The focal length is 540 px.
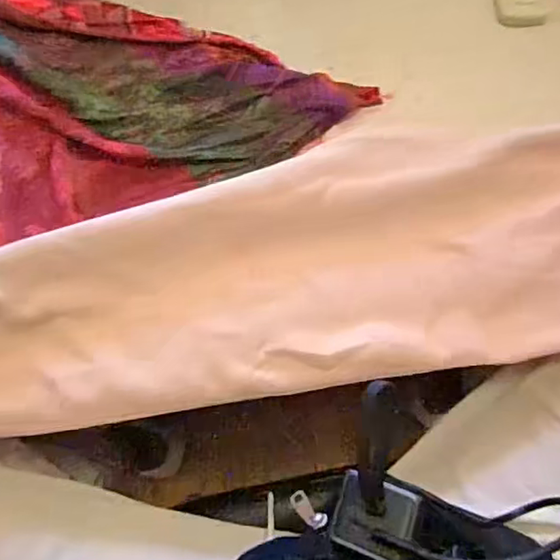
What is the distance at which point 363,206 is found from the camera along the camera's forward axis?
0.56m

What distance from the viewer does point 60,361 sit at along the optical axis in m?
0.53

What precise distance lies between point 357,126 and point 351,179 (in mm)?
61

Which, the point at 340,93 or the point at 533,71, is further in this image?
the point at 533,71

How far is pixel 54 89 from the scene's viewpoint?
58.9cm

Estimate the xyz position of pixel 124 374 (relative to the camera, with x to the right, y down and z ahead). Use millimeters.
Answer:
(-155, 92, 545)

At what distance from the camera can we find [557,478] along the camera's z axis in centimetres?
50.3

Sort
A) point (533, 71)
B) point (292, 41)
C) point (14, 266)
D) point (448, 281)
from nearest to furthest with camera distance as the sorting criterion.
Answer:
point (14, 266) → point (448, 281) → point (533, 71) → point (292, 41)

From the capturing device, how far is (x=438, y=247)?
21.90 inches

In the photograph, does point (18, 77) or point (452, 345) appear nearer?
point (452, 345)

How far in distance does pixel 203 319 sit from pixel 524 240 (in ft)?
1.07

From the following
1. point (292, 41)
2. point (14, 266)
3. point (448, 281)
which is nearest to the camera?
point (14, 266)

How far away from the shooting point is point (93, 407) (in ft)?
1.78

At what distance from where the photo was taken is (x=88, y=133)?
569mm

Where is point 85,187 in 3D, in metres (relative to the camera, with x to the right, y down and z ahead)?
(-0.203, -0.097, 0.548)

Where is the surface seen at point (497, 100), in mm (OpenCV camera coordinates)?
(286, -238, 701)

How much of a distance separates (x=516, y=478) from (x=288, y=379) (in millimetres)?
218

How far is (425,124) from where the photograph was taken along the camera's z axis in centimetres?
56.5

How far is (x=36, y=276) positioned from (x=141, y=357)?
0.424 ft

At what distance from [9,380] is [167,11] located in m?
0.51

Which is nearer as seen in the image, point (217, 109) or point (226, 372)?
point (226, 372)

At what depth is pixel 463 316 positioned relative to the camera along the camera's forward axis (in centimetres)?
53.7

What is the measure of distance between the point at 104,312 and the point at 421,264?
1.062ft
